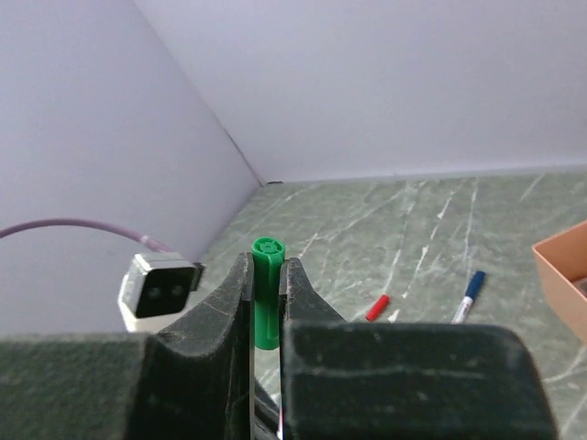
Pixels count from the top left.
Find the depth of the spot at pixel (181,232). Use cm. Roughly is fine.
about 88 centimeters
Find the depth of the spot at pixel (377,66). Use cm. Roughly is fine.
about 63 centimeters
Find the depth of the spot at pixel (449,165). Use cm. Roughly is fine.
about 69 centimeters
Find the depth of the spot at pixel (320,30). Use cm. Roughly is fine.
about 64 centimeters
